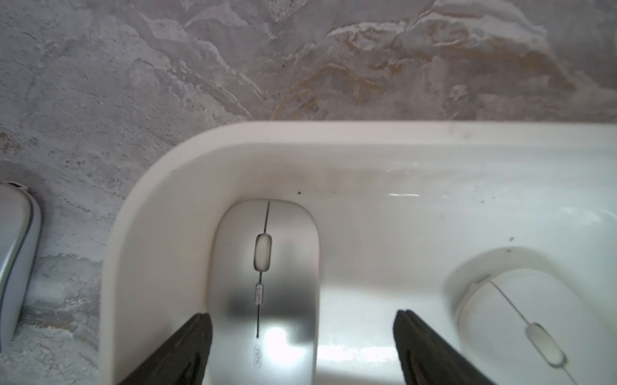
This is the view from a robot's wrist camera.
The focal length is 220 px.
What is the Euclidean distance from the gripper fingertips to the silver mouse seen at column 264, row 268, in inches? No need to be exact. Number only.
1
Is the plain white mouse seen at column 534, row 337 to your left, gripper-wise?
No.
